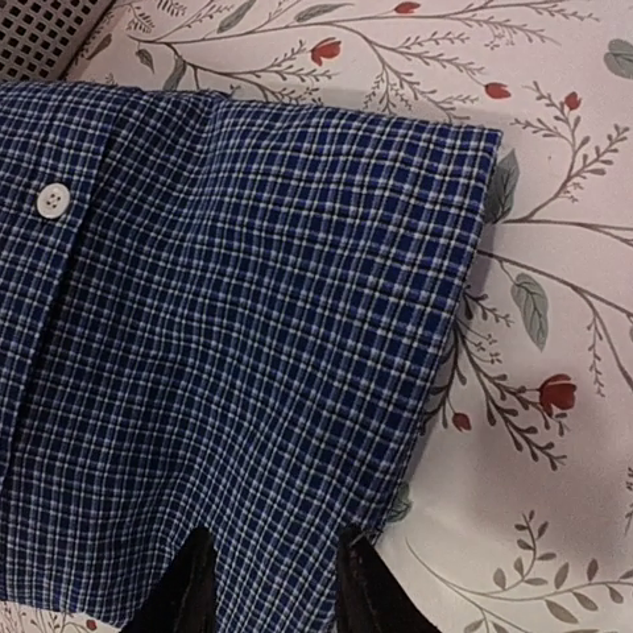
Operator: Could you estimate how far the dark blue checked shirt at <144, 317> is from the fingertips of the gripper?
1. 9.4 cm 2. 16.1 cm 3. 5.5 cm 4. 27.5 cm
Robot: 1.
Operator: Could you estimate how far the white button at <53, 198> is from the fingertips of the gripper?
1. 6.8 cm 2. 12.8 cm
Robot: 2.
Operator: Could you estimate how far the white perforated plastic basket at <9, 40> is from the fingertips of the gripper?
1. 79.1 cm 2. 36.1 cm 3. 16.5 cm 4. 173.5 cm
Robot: 2.
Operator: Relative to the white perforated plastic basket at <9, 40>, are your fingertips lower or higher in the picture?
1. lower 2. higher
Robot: 1.
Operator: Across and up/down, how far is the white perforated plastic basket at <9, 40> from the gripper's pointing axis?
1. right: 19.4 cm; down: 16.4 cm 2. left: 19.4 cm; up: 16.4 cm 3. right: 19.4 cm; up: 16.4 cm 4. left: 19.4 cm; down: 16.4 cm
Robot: 2.
